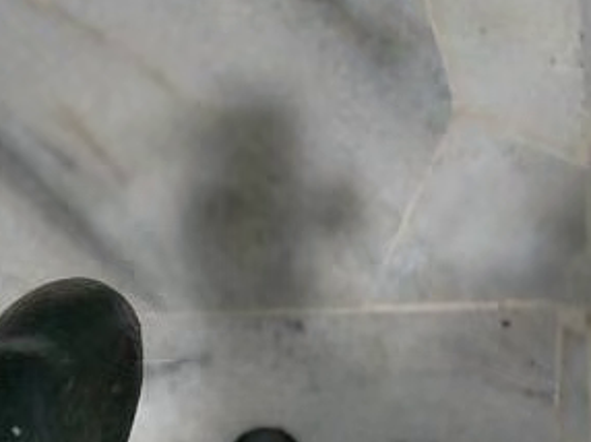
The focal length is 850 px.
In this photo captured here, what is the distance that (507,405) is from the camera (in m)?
0.642

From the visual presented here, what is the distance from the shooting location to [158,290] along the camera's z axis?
0.652 m

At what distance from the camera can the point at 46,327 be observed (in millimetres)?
84

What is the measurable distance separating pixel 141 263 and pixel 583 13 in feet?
1.391

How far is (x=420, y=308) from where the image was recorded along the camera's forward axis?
65.5cm

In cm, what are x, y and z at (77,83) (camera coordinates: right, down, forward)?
(-17.3, -10.9, 68.2)

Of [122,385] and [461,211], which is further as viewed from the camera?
[461,211]

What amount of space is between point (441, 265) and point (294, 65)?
201 millimetres

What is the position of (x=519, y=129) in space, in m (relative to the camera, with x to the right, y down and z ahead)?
(0.185, -0.075, 0.686)

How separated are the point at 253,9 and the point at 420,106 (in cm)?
15.9

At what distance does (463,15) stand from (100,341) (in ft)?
2.170

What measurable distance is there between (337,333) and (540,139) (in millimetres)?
232

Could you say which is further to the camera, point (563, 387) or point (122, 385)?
point (563, 387)

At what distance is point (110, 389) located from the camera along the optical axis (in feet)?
0.295

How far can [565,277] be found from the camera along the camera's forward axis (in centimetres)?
66.4

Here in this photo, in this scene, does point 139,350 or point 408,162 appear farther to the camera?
point 408,162

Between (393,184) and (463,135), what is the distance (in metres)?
0.072

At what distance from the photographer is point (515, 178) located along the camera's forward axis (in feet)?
2.225

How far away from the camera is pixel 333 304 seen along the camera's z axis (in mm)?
653

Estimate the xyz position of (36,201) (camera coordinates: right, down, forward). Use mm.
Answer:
(-201, -14, 664)

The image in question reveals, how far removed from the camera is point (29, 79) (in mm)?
682
